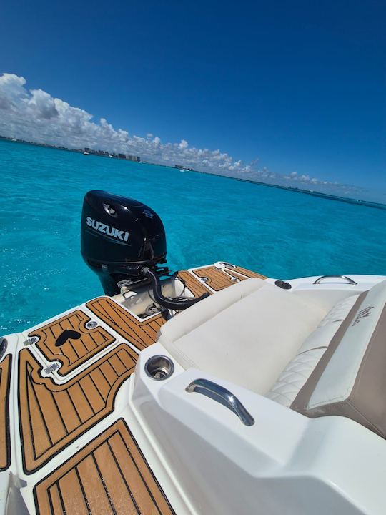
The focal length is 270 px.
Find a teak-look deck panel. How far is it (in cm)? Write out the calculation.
Location: (66, 403)
Edges: (21, 439), (133, 350)
Size in the image = sqrt((133 - 21)^2 + (439 - 350)^2) = 143 px
Actual size: about 53.6 cm
Distance from the camera = focal length * actual size / size in the image = 270 * 53.6 / 143 = 101.2 cm
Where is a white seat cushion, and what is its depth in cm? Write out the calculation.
Location: (244, 336)
Edges: (168, 349), (322, 317)
Size in the image = sqrt((322 - 168)^2 + (349 - 317)^2) = 157 px
Actual size: about 59.5 cm
Distance from the camera = focal length * actual size / size in the image = 270 * 59.5 / 157 = 102.3 cm
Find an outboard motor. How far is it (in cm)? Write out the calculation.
Location: (125, 244)
Edges: (86, 193), (174, 309)
Size in the image = sqrt((174 - 86)^2 + (309 - 193)^2) = 146 px
Actual size: about 86.9 cm
Distance from the camera = focal length * actual size / size in the image = 270 * 86.9 / 146 = 160.7 cm
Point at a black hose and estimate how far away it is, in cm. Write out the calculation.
Location: (164, 299)
Edges: (141, 273), (189, 307)
Size in the image = sqrt((189 - 141)^2 + (307 - 273)^2) = 59 px
Actual size: about 29.3 cm
Distance from the camera = focal length * actual size / size in the image = 270 * 29.3 / 59 = 134.1 cm
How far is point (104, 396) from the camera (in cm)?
104.4
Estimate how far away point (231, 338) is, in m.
1.00
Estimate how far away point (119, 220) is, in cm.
157.4
